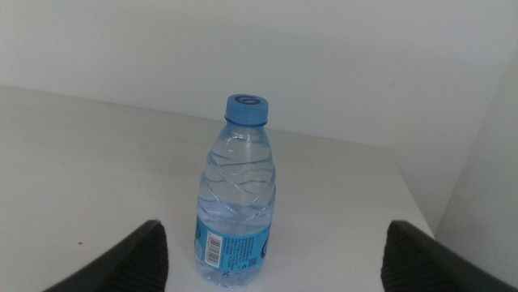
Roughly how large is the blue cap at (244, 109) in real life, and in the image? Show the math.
Real size: about 3.0 cm
Edges: (227, 107), (267, 112)
Size in the image = sqrt((267 - 227)^2 + (112 - 107)^2) = 40 px
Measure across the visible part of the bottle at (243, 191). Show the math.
Real size: about 5.9 cm
Edges: (200, 186), (274, 195)
Size in the image = sqrt((274 - 200)^2 + (195 - 186)^2) = 75 px
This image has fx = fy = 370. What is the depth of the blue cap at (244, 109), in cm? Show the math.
Depth = focal length * real size / size in the image = 370 * 3.0 / 40 = 27.8 cm
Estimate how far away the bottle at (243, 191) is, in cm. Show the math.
Depth = focal length * real size / size in the image = 370 * 5.9 / 75 = 29.1 cm
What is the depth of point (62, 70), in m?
0.65
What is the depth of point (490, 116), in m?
0.61
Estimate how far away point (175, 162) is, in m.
0.50
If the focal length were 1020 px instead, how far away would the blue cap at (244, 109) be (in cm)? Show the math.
Depth = focal length * real size / size in the image = 1020 * 3.0 / 40 = 76.5 cm
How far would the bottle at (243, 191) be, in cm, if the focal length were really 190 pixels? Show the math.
Depth = focal length * real size / size in the image = 190 * 5.9 / 75 = 14.9 cm
